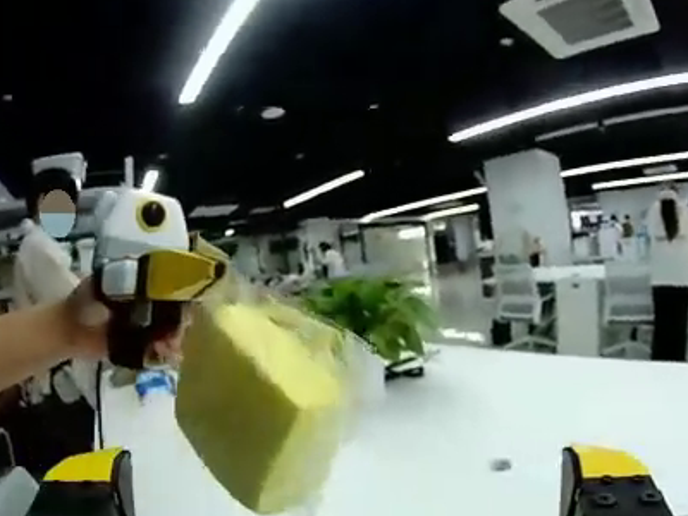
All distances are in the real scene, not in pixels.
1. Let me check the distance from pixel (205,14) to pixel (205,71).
0.44 m
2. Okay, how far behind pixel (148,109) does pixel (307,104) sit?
0.63 m
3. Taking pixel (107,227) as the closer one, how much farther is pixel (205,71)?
2.01 m
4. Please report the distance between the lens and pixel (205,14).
2.00 m
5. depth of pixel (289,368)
0.13 m
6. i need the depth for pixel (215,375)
0.14 m
